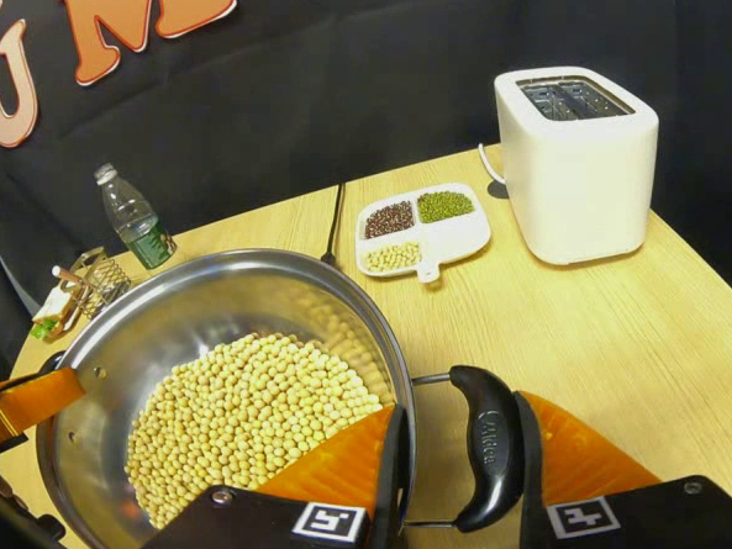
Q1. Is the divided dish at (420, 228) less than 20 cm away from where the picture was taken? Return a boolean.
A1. False

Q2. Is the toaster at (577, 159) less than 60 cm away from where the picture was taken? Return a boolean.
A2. True

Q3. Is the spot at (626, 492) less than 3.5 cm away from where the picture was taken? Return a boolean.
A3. False

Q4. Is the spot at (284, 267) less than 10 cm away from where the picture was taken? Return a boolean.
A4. False

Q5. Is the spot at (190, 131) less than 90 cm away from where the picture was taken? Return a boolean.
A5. True

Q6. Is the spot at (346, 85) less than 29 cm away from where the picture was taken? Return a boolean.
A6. False

